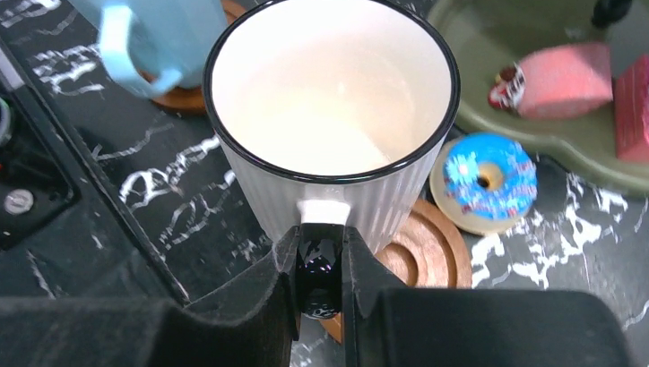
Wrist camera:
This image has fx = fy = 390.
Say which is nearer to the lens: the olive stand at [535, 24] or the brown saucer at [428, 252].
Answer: the brown saucer
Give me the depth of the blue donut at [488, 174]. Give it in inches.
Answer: 10.3 inches
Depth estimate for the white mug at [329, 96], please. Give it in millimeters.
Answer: 167 millimeters
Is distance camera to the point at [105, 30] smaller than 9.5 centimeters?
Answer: no
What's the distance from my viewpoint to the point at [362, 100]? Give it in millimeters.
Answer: 165 millimeters
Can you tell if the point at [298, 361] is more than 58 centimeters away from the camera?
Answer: no
